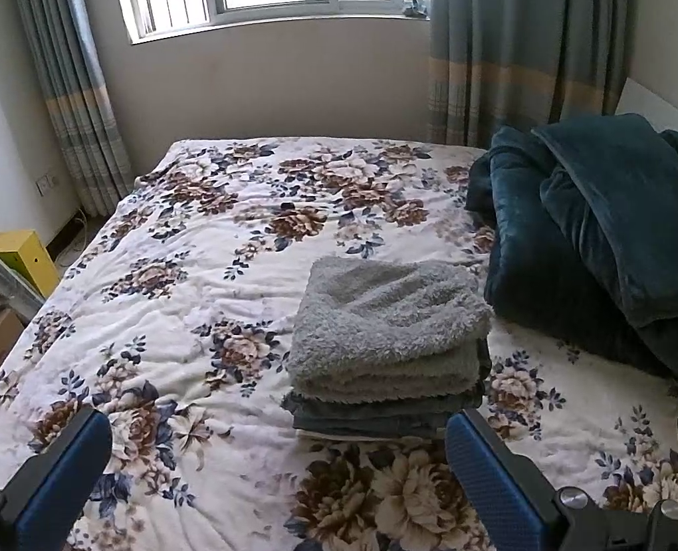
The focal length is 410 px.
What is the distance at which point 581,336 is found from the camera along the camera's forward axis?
2.562 ft

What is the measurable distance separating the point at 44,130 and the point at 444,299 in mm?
2119

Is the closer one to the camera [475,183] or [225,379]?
[225,379]

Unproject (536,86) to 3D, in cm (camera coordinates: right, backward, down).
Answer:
(81.3, -136.6, -74.8)

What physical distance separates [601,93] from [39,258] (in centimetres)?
243.5

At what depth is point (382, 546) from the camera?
51.0 cm

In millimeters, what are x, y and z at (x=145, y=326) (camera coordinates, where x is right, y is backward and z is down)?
(-428, -827, 112)

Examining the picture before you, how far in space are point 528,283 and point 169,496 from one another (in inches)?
31.25

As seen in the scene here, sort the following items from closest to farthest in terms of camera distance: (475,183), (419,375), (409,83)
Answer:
(419,375) → (475,183) → (409,83)

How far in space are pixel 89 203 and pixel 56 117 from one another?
1.783 feet

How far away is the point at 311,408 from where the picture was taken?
1.911 feet

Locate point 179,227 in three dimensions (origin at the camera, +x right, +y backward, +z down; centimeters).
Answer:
(-45.8, -110.6, -14.2)

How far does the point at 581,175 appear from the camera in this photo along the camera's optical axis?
828 millimetres

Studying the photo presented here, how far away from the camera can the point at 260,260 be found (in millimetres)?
989

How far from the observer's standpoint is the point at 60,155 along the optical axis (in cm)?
175.9

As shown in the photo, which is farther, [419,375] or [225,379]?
[225,379]

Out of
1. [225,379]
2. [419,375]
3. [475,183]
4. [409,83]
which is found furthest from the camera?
[409,83]

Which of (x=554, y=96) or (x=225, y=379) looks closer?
(x=225, y=379)

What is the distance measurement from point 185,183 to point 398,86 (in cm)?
90.9

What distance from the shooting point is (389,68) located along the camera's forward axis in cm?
145.1

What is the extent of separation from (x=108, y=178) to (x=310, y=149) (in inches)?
45.26

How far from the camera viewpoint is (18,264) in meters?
1.291

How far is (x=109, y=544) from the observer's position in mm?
471
